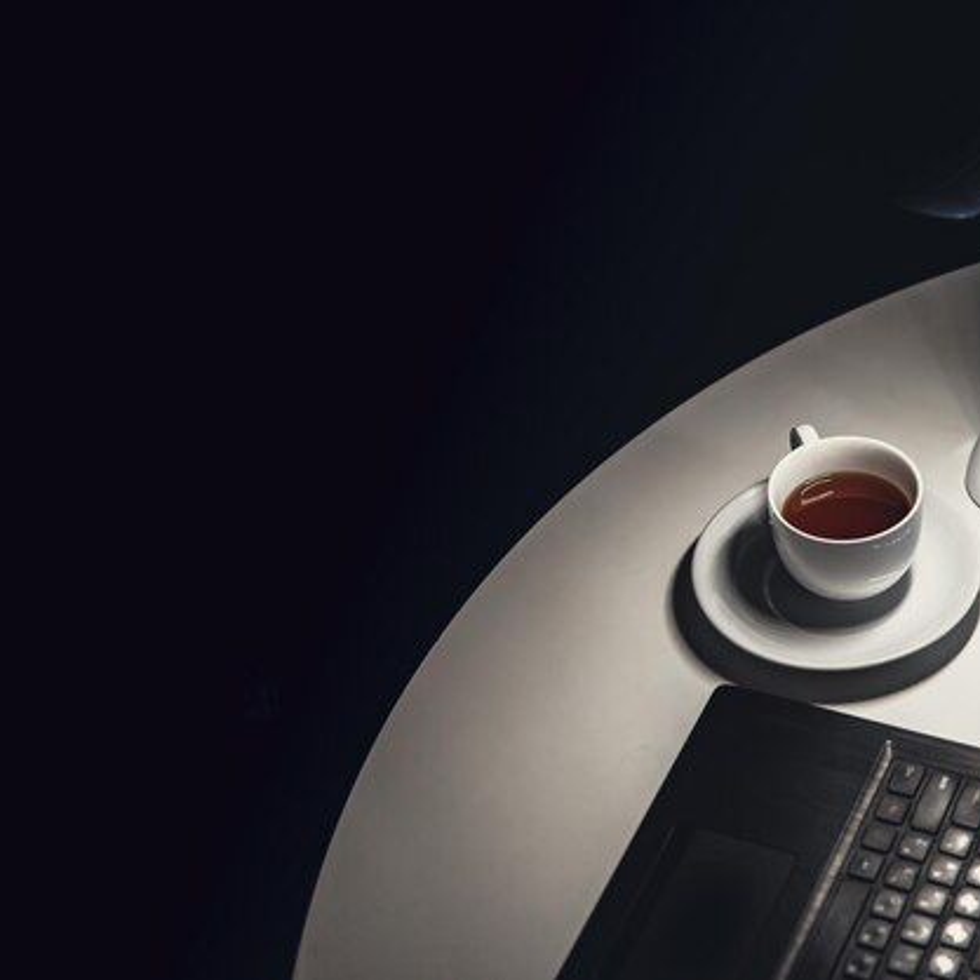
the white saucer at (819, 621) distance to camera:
4.5 ft
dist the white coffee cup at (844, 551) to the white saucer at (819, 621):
0.2 ft
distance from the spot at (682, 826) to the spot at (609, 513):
0.8 ft
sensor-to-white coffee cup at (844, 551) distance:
4.3 ft
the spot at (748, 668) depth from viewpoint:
4.5 ft
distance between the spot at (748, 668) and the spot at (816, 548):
0.3 ft
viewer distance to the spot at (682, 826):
4.2 ft
